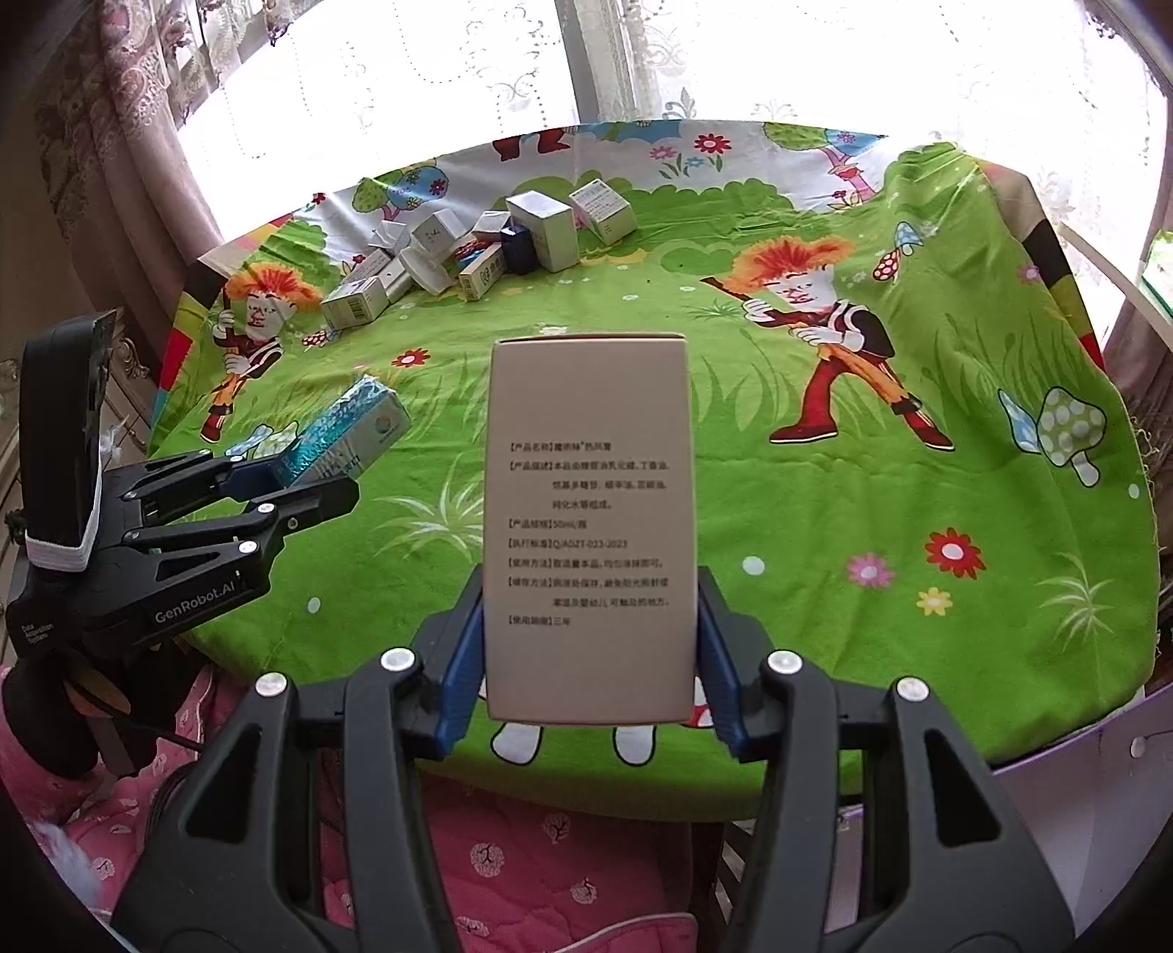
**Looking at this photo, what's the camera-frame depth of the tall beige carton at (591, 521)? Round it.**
It's roughly 10 centimetres from the lens.

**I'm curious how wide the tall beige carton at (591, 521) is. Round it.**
Probably around 5 centimetres.

